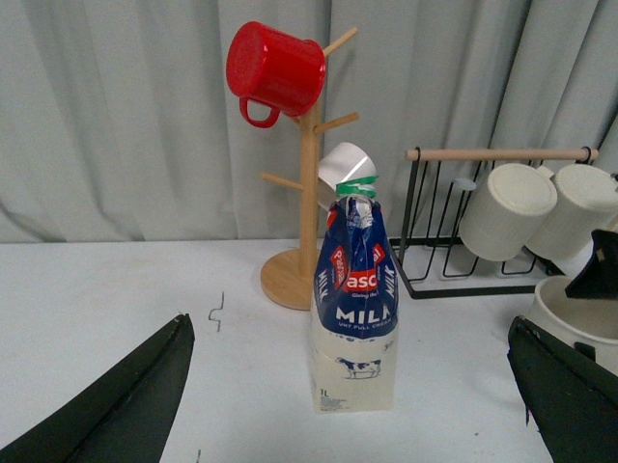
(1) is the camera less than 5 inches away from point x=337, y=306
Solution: no
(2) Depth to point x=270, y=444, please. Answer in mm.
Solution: Roughly 335 millimeters from the viewpoint.
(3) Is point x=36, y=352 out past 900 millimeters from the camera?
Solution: no
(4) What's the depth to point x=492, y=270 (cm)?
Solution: I'd estimate 54.2 centimeters.
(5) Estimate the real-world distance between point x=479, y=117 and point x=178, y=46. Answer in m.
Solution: It comes to 0.392 meters.
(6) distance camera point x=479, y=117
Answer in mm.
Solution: About 516 millimeters.
